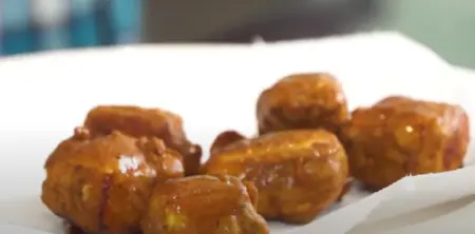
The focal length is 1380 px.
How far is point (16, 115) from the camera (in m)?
0.486
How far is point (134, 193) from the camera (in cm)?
37.2
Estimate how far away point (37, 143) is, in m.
0.460
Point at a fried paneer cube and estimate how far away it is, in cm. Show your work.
Location: (287, 171)
Edges: (208, 160), (345, 179)
Apparent span = √((345 − 208)² + (179 − 160)²) = 138 px
Physical span ≈ 3.9 cm
Distance from the camera = focal length × physical span / apparent span = 1380 × 3.9 / 138 = 39.0 cm
